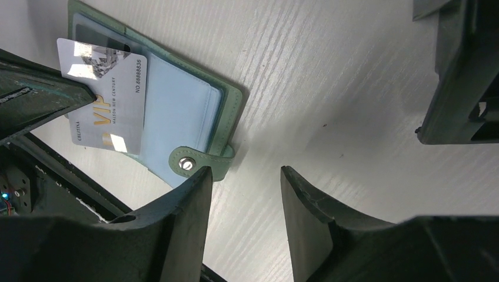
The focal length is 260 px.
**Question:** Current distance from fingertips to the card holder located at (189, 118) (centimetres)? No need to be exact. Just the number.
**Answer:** 6

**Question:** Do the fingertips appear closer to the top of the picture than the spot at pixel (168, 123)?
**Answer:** no

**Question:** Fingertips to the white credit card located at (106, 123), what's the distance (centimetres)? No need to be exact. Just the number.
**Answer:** 12

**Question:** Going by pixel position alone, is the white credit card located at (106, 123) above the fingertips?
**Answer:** yes

